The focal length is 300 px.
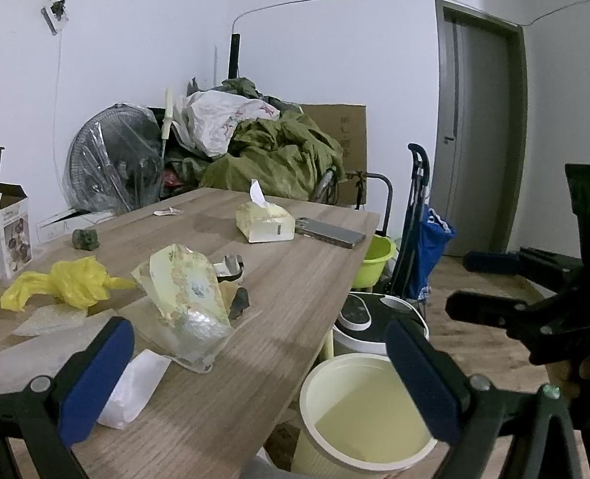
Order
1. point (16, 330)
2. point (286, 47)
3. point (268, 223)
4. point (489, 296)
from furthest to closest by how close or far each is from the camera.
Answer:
1. point (286, 47)
2. point (268, 223)
3. point (16, 330)
4. point (489, 296)

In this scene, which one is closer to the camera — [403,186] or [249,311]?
[249,311]

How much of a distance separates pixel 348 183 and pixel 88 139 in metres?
1.295

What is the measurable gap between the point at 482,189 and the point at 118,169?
107.38 inches

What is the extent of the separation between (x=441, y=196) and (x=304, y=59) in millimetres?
1588

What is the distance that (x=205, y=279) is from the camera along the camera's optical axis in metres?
0.327

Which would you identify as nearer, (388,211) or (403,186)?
(388,211)

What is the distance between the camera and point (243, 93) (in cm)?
151.4

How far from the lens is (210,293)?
1.022 ft

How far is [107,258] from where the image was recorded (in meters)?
0.454

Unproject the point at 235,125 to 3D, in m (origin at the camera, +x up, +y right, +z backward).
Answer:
(0.468, -0.237, -1.149)

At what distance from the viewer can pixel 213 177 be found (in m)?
0.990

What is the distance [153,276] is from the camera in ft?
0.883

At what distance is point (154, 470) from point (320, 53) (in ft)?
7.705

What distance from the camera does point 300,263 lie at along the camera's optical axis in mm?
507

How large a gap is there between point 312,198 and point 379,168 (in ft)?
4.268

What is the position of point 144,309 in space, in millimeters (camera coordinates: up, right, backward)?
(-91, -189, -340)

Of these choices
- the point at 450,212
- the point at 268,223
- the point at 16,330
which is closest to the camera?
the point at 16,330

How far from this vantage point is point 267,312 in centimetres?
37.2

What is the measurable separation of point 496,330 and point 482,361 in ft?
1.200

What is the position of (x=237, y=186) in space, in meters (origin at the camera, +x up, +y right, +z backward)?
(0.176, -0.190, -0.970)

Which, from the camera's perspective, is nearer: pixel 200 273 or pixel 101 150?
pixel 200 273

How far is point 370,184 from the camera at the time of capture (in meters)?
2.158
